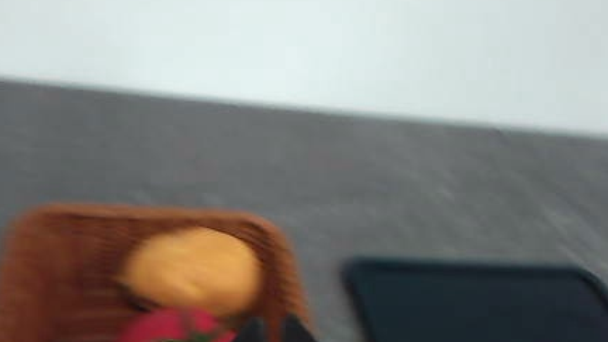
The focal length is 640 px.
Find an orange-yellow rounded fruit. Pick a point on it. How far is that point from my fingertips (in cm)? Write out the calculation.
Where the fingertips would meet: at (278, 335), depth ≈ 12.3 cm
Orange-yellow rounded fruit: at (199, 266), depth ≈ 43.2 cm
Forward = object depth - fingertip depth = 43.2 - 12.3 = 30.9 cm
Right of the fingertips ≈ -5.2 cm
Down from the fingertips ≈ 2.8 cm
Total distance = √(forward² + right² + down²) = √(30.9² + (-5.2)² + 2.8²) = 31.5 cm
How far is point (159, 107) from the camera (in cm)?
73.3
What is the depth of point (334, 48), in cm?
77.0
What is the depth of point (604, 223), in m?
0.751
